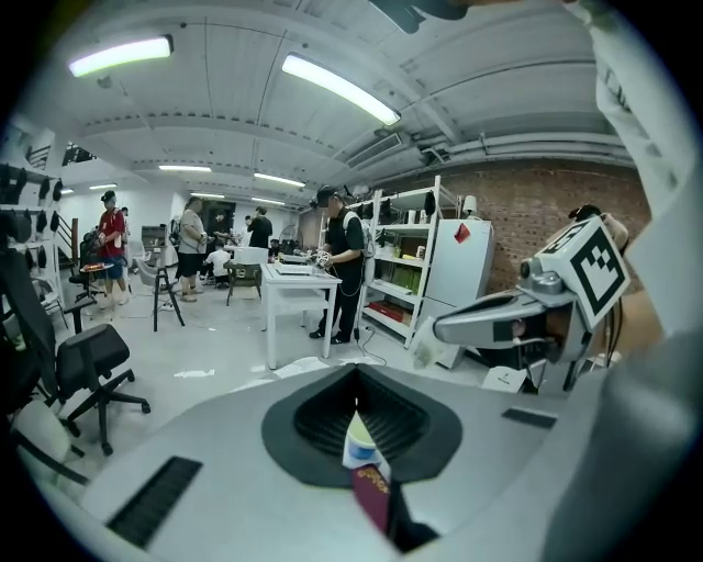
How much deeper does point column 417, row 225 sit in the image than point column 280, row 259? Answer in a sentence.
Point column 417, row 225 is farther from the camera than point column 280, row 259 by 0.36 meters.

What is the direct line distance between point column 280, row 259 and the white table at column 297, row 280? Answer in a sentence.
The vector from point column 280, row 259 to the white table at column 297, row 280 has a length of 0.34 meters.

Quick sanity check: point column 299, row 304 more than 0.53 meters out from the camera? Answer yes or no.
yes

